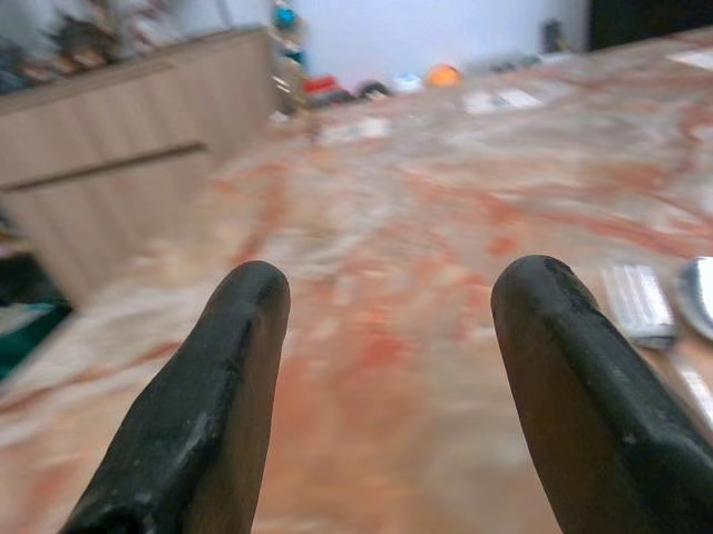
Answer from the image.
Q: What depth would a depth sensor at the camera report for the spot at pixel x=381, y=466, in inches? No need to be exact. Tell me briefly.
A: Maybe 8 inches.
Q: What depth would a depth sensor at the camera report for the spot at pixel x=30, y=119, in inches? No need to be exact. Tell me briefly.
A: Maybe 37 inches.
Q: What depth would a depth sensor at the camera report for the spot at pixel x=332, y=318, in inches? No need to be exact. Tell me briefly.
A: Maybe 11 inches.
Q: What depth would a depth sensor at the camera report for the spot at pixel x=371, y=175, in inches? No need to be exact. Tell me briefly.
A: Maybe 20 inches.
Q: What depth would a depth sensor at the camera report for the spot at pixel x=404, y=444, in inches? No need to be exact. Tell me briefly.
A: Maybe 8 inches.
